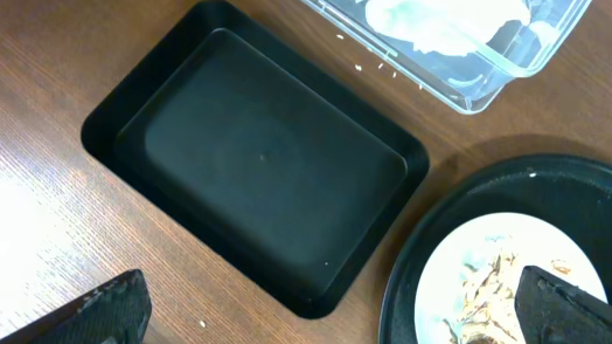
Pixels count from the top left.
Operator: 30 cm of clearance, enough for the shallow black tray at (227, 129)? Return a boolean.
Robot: True
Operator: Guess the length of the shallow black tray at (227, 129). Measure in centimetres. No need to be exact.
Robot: 28
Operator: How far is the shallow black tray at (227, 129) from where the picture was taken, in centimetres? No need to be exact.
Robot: 38
